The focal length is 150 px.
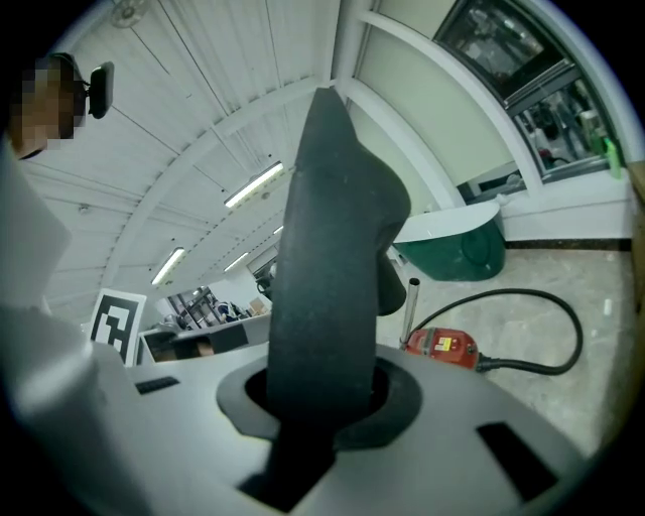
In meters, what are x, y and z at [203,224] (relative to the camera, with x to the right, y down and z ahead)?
(-2.439, -0.707, 2.578)

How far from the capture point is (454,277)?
1181 mm

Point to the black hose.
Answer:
(578, 328)

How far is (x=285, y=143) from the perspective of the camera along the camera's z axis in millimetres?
2245

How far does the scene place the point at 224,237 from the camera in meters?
3.667

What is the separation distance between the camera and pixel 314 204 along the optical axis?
6.1cm

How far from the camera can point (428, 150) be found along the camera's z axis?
4.128 ft

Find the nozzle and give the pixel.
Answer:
(333, 232)

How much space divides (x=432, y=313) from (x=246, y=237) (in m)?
5.139

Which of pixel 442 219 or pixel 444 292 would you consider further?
pixel 442 219

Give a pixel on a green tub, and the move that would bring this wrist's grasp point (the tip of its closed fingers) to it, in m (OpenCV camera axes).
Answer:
[459, 252], offset (1.105, -0.106, 0.880)

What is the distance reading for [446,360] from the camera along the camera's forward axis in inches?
15.86

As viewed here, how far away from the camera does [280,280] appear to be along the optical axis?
0.191 feet

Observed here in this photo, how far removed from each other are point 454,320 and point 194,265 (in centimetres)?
543.5

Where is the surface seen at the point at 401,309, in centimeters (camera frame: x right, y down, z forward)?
(82.4, 53.6, 145.2)

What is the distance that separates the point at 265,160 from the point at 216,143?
1180mm

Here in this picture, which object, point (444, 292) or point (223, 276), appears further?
point (223, 276)

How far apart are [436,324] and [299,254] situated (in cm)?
141.0

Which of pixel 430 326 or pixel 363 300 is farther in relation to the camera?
pixel 430 326

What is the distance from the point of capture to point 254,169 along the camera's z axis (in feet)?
7.726

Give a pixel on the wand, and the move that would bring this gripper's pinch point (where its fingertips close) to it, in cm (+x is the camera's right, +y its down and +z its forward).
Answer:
[411, 307], offset (26.7, 9.1, 29.2)

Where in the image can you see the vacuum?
(444, 346)
